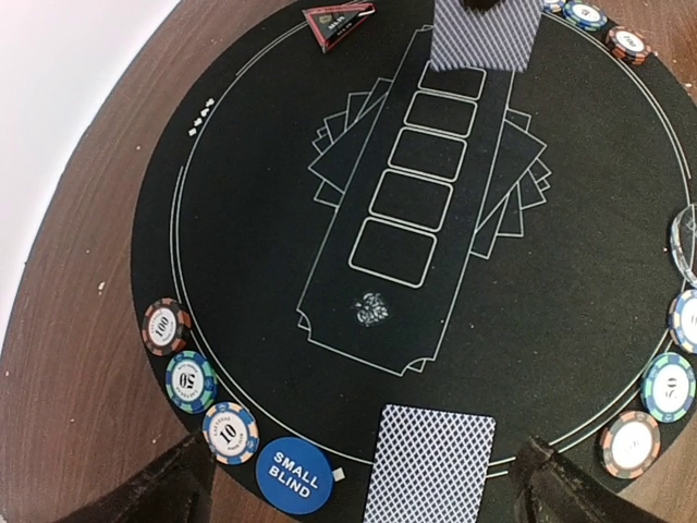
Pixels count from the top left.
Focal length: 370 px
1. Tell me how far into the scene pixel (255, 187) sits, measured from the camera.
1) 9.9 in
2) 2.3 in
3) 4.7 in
1
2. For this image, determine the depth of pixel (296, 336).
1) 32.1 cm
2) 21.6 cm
2
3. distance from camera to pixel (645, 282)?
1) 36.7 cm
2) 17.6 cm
2
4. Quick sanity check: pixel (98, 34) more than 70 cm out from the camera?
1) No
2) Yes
1
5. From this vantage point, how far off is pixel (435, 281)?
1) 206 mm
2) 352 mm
1
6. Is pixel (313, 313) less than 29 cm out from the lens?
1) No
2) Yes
2
